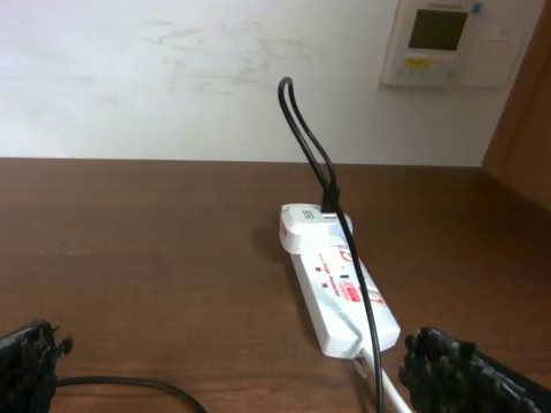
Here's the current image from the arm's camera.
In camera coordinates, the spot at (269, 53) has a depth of 55 cm.
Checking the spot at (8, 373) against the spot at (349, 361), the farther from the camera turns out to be the spot at (349, 361).
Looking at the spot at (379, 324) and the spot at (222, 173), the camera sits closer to the spot at (379, 324).
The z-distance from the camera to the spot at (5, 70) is 48 cm.
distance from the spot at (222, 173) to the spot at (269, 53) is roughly 19 cm
